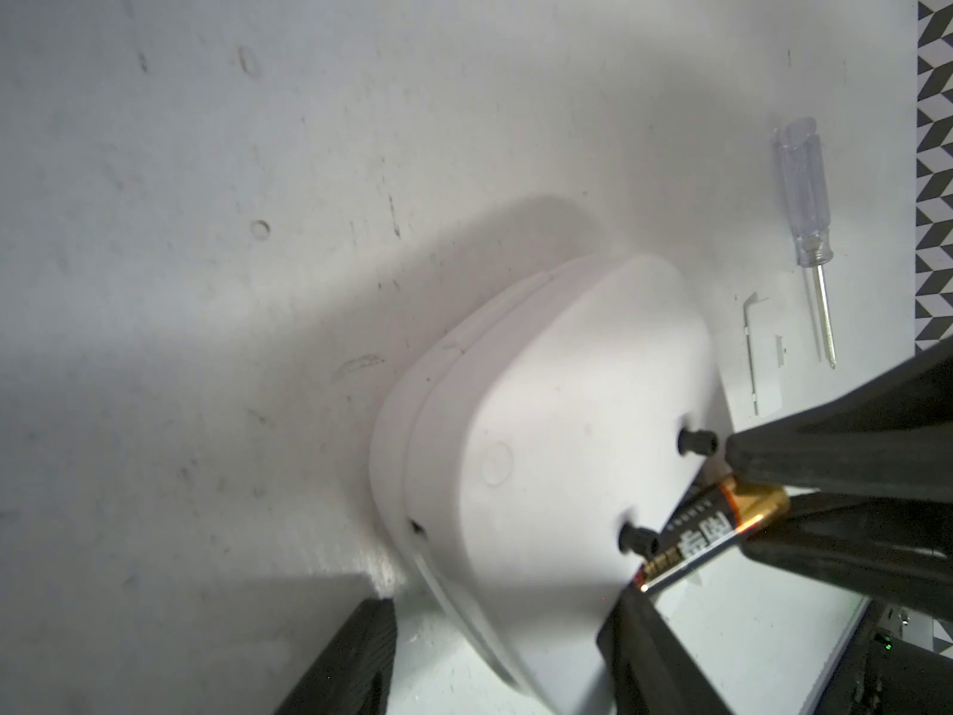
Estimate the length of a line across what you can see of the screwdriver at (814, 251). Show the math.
Physical span ≈ 15.4 cm
Endpoints: (794, 121), (832, 368)
Span in the image = √((832 - 794)² + (368 - 121)²) = 250 px
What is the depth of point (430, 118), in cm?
10.0
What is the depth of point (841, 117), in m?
0.27
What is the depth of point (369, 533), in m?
0.10
